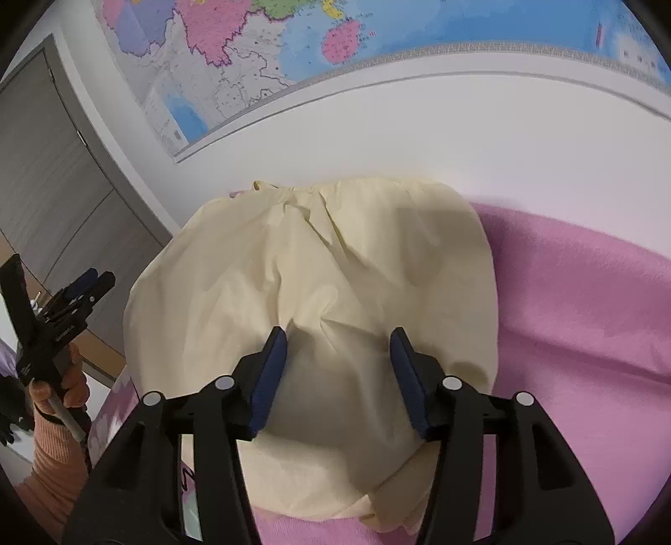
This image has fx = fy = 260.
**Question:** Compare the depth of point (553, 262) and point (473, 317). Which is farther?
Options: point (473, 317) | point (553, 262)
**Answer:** point (553, 262)

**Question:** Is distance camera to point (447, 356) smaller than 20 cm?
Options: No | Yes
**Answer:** Yes

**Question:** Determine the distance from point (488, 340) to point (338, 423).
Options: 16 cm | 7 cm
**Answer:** 7 cm

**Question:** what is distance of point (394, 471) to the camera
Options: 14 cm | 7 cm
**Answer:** 7 cm

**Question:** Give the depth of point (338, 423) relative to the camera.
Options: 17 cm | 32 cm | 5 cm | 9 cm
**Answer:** 9 cm

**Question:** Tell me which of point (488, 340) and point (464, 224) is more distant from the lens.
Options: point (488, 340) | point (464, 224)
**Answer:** point (464, 224)

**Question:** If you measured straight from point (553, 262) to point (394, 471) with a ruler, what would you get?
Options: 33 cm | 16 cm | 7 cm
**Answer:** 16 cm

